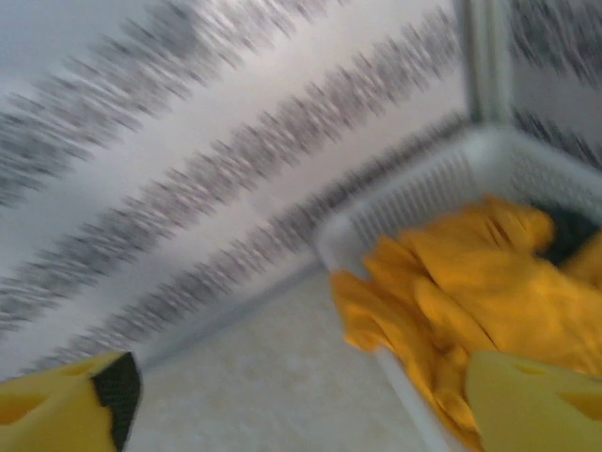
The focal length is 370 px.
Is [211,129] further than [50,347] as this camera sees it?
No

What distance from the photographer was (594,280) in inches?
12.25

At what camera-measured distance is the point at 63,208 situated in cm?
39.9

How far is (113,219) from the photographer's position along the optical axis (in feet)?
1.395

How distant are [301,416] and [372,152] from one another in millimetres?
334

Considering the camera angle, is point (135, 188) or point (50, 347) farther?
point (50, 347)

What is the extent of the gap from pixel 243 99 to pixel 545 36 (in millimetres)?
303

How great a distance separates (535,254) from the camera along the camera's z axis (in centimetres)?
34.7

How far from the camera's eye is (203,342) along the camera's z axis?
1.814 feet

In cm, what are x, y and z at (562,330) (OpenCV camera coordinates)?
(21.0, 8.1, 29.4)

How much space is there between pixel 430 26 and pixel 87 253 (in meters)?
0.471

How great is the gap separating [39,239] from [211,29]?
0.969 ft

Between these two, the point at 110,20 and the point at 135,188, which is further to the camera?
the point at 135,188

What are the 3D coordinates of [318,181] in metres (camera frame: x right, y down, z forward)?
(0.022, -0.063, 0.481)

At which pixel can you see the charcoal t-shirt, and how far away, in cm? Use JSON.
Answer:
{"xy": [569, 235], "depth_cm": 35.2}

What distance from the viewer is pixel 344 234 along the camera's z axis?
0.454 m

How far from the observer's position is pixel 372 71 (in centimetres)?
41.3

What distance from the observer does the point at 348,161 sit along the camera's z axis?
0.477 metres
